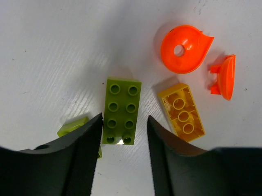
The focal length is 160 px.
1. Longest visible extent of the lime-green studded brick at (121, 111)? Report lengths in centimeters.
about 6.2 centimeters
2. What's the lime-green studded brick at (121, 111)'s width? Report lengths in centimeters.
about 3.0 centimeters
